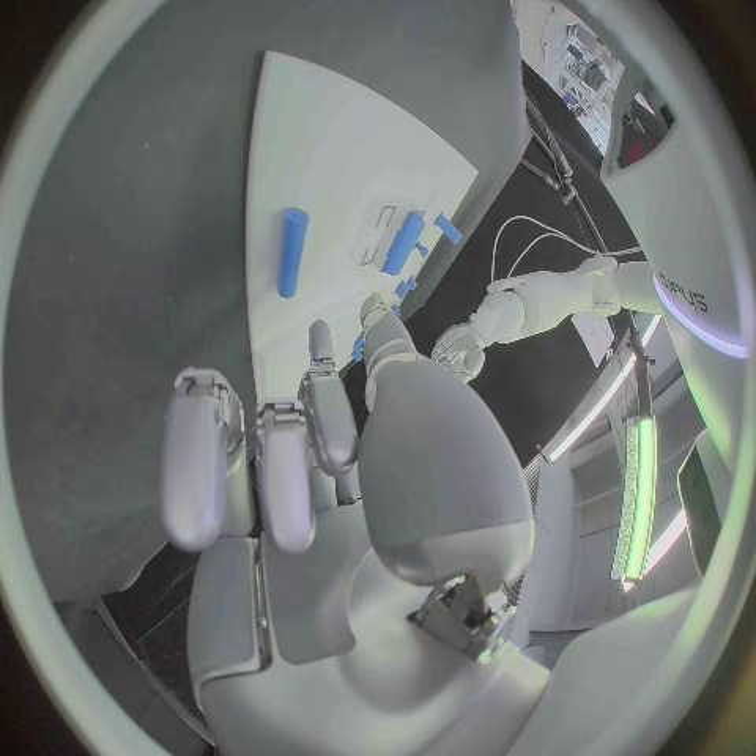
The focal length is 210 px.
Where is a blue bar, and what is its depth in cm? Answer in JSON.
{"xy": [295, 221], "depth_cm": 10.4}
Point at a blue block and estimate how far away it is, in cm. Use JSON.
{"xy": [441, 221], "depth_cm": 27.3}
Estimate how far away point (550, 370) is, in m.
0.888
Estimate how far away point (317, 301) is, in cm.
20.5
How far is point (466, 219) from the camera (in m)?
0.472
